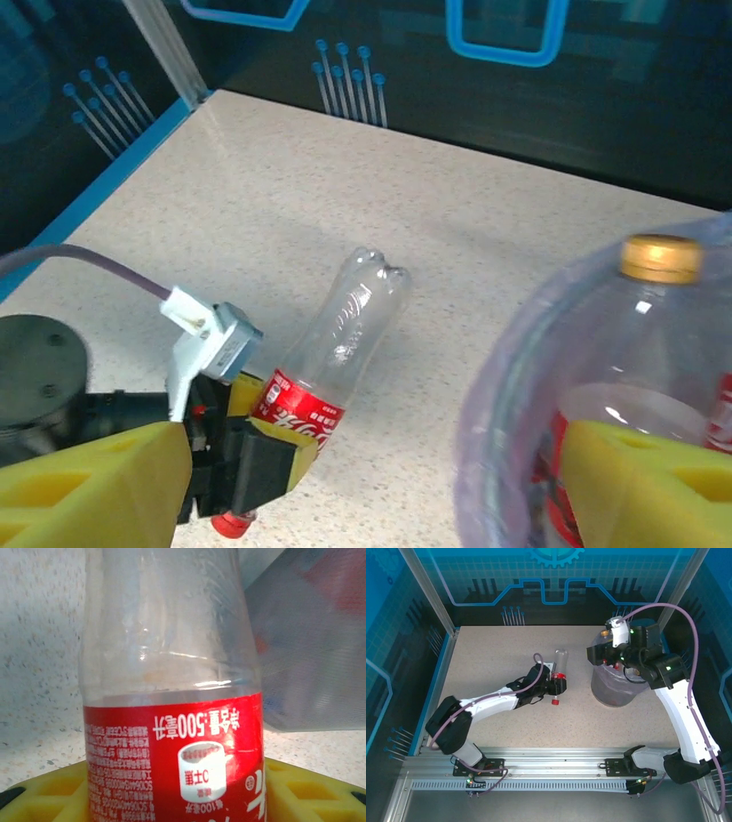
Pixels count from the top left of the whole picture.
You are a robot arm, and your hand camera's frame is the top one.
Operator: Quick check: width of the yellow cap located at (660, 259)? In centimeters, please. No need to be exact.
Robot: 2
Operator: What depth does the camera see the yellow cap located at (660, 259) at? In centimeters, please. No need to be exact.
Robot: 20
